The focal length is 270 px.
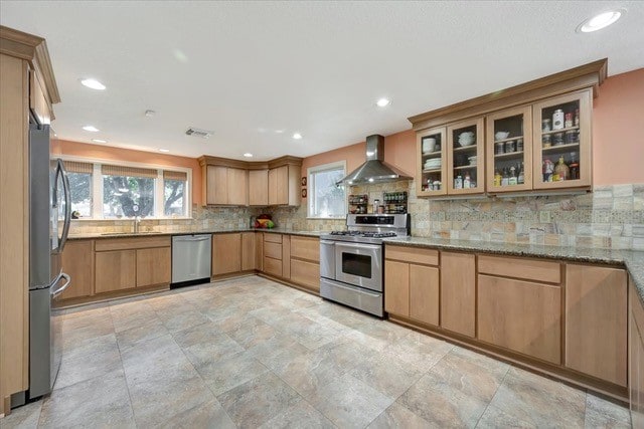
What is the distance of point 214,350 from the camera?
240 centimetres

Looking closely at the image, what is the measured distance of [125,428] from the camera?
4.95 ft

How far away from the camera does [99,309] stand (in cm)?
343

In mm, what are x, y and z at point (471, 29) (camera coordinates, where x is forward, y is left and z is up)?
(1640, -920, 1140)

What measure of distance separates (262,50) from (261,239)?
3.82 m

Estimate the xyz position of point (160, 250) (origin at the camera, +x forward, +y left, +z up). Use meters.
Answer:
(4.23, 2.56, -0.58)

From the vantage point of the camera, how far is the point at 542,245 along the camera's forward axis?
2.48 metres

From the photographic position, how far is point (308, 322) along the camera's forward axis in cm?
303

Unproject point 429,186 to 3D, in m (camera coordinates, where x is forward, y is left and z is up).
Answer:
(3.12, -1.26, 0.33)

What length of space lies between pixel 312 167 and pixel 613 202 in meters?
3.91

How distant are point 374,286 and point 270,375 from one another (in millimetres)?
1561

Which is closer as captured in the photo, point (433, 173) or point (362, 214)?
point (433, 173)

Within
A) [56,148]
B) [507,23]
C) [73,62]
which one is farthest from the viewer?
[56,148]

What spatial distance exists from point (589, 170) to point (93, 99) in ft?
14.5

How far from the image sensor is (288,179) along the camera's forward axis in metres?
5.14

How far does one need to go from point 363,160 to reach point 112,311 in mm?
3969

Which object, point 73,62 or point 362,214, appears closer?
point 73,62

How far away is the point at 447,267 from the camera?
2537 mm

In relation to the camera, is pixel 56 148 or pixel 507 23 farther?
pixel 56 148

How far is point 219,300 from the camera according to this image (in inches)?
147

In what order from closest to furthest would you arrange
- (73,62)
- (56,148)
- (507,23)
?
(507,23) < (73,62) < (56,148)

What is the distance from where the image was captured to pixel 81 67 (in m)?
2.04

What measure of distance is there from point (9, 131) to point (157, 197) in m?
3.32
